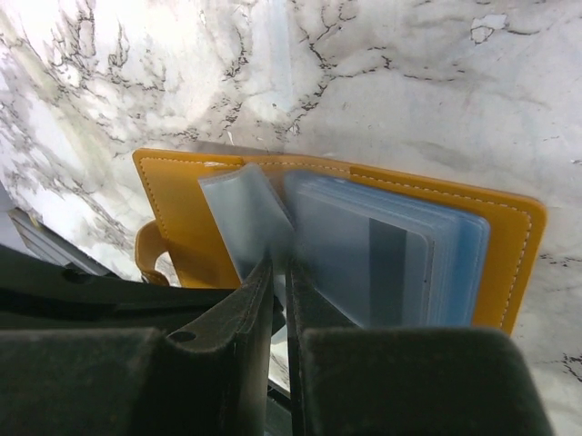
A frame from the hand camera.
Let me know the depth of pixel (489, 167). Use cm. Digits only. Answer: 9.6
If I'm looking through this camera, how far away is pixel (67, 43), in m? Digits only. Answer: 0.202
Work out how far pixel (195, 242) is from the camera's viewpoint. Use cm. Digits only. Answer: 17.1
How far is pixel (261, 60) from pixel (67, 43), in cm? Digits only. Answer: 14.7
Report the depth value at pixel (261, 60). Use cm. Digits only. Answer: 12.6
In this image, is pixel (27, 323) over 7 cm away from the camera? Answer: yes
